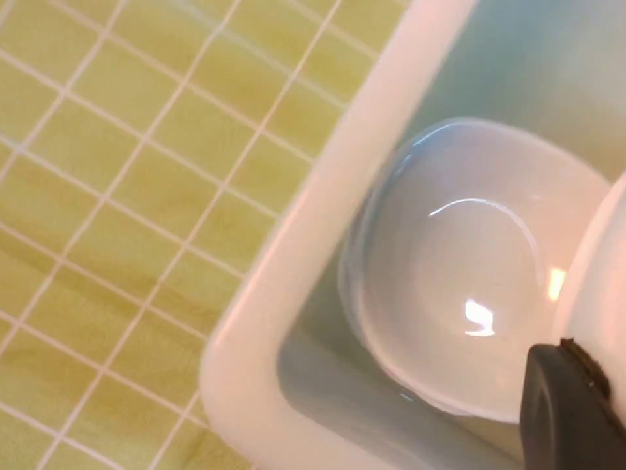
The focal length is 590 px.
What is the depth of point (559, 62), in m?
0.373
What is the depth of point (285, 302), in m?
0.190
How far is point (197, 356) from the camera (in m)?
0.318
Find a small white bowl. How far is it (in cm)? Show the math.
Position in the image: (475, 216)
Endpoints: (409, 388), (511, 128)
Size in the image = √((511 - 409)² + (388 - 128)²) = 279 px
Physical size ≈ 12.7 cm
Depth = focal length × physical size / size in the image = 590 × 12.7 / 279 = 26.9 cm
